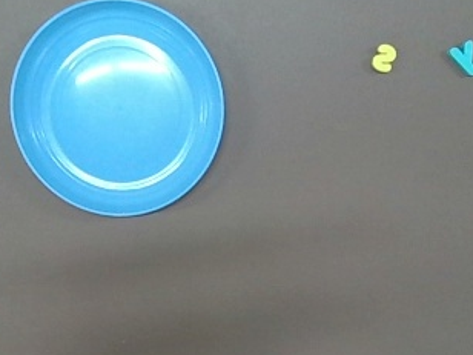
Prompt: Can you estimate how wide the blue plate located at (117, 103) actually is?
Response: roughly 0.198 metres

Prompt: Estimate the camera's range to the blue plate located at (117, 103).
Response: About 0.567 metres from the camera.

